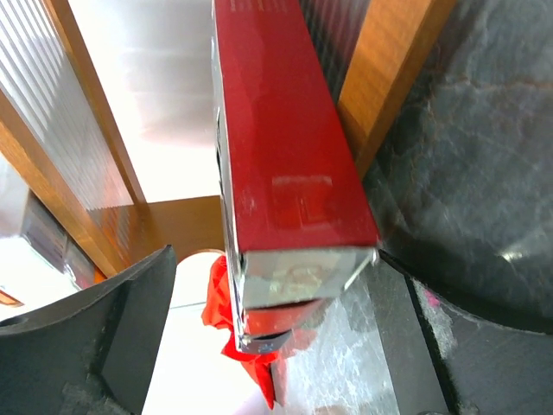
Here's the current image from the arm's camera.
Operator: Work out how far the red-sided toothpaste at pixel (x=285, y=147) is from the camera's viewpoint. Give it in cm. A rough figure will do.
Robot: 11 centimeters
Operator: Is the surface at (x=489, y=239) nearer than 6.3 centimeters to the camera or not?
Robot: no
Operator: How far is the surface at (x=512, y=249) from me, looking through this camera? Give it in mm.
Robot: 89 millimeters
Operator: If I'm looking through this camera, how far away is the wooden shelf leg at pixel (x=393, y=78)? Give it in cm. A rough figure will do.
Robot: 9 centimeters
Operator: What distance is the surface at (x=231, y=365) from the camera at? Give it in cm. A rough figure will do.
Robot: 98 centimeters
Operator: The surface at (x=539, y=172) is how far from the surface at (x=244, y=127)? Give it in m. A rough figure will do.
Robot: 0.08 meters
